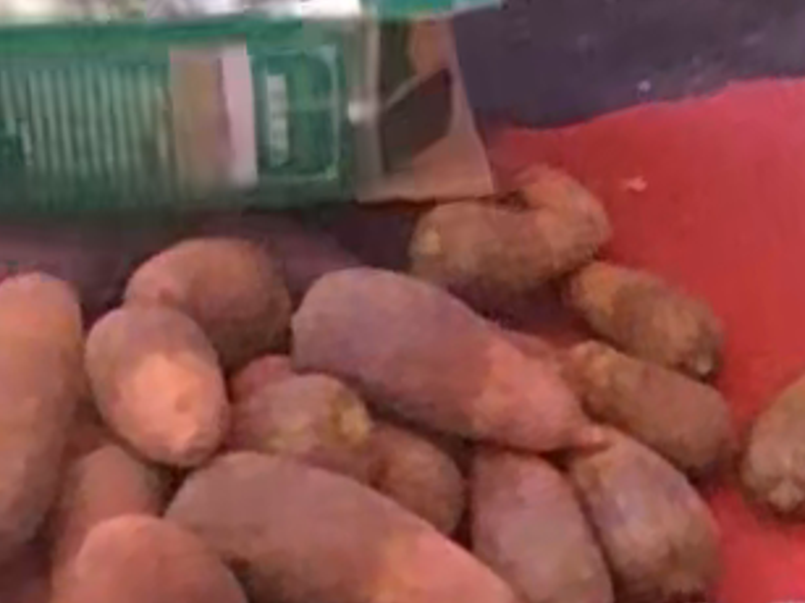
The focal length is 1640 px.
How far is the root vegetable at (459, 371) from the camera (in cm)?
101.5
